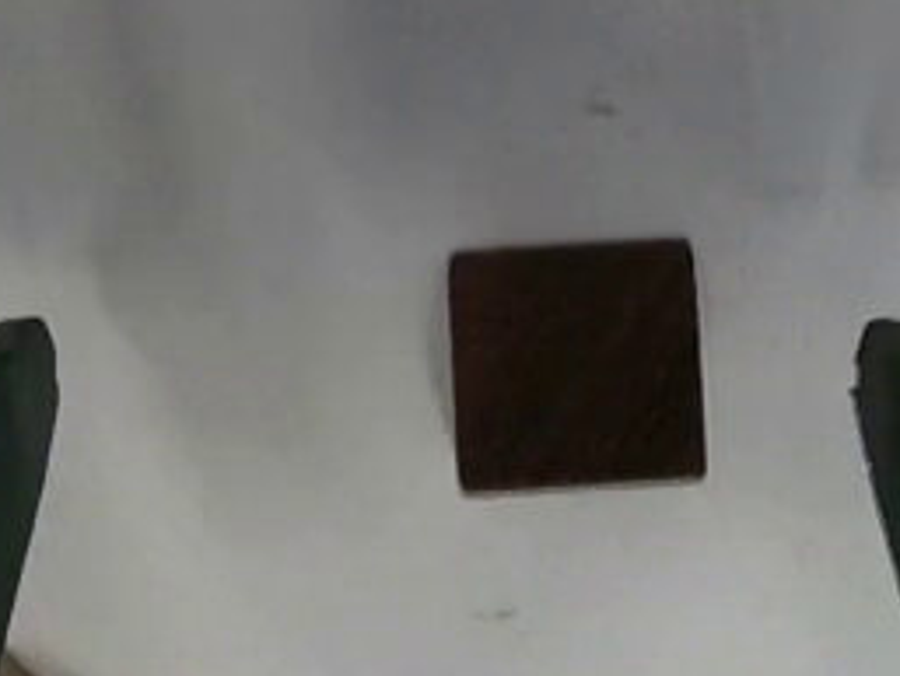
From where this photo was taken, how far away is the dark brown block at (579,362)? 163 mm
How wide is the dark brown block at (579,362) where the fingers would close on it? 29 mm
